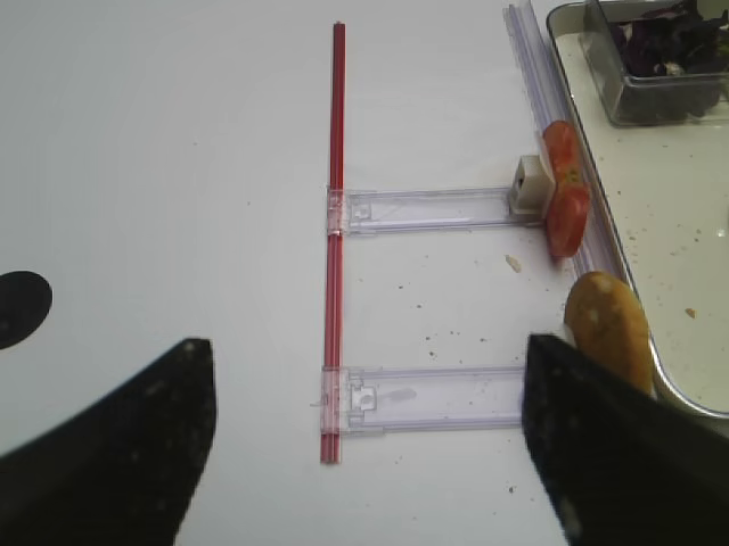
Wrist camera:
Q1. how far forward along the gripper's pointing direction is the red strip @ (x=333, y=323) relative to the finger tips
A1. 214 mm

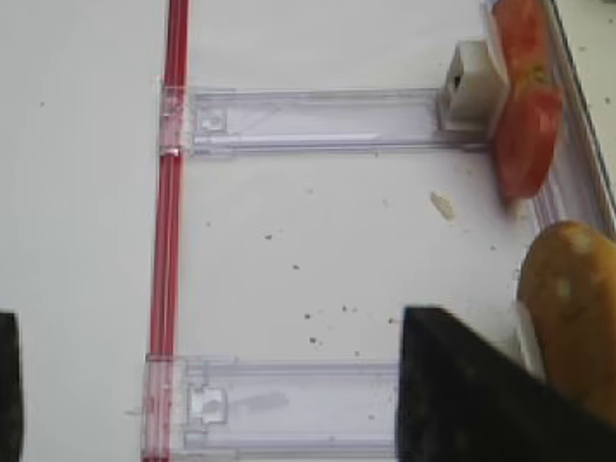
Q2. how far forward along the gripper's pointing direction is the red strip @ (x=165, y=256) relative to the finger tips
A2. 227 mm

